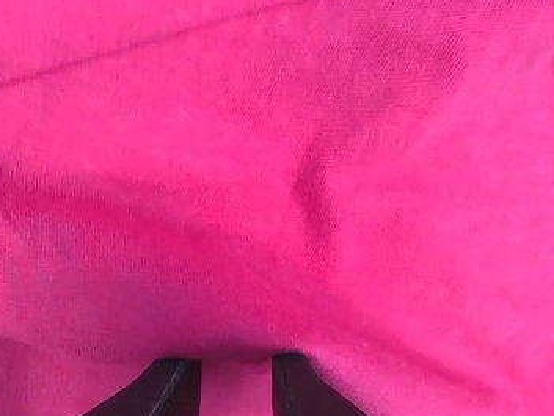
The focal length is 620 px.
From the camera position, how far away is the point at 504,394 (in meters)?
0.175

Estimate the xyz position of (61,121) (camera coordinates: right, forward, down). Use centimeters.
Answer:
(-4.4, 12.7, -1.7)

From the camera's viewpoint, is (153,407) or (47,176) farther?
(47,176)

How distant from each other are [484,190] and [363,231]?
0.036 meters

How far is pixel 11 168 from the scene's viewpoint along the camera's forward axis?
0.124 metres

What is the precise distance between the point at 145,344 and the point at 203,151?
0.148 ft

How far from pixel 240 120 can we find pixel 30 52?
45 millimetres

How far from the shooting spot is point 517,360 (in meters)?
0.178

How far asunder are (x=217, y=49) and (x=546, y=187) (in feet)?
0.316

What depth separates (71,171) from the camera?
0.128m

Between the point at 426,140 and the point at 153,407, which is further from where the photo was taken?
the point at 426,140

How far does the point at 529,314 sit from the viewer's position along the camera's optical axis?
17.7cm

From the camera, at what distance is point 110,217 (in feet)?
0.429

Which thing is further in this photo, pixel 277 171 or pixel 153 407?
pixel 277 171

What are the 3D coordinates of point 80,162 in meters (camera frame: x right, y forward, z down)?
(-0.041, 0.128, -0.009)

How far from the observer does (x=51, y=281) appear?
0.127 meters

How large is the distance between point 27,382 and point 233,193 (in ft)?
0.212

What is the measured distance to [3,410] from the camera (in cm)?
13.7

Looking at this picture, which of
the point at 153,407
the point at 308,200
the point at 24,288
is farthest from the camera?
the point at 308,200

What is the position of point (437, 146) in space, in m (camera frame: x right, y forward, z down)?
(0.039, 0.154, -0.015)

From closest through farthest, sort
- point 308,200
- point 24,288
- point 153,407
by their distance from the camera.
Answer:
point 153,407, point 24,288, point 308,200

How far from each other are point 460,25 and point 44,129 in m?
0.093

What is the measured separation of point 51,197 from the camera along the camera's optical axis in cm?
12.7
